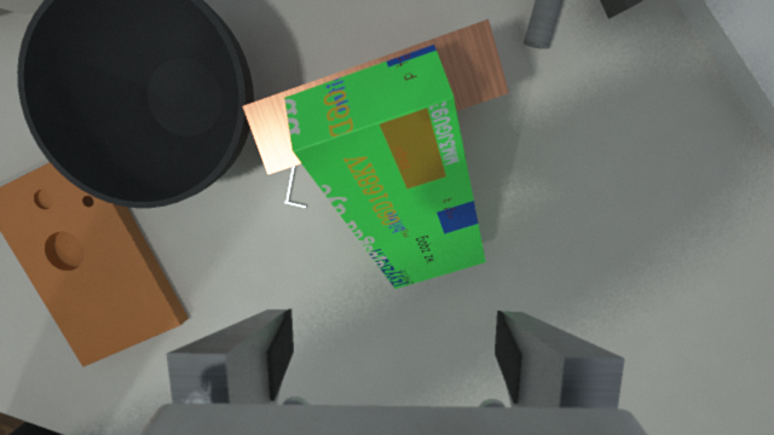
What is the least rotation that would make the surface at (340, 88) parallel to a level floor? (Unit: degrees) 39
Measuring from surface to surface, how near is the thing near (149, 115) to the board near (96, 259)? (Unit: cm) 3
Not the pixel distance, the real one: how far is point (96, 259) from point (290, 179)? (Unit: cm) 17
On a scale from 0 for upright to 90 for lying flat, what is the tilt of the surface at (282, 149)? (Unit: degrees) 90
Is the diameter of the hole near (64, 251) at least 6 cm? Nope
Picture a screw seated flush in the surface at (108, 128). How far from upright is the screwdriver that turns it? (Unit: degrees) 54
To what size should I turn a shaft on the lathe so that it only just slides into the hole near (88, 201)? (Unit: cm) 1
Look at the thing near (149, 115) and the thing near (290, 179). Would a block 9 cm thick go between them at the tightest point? Nope
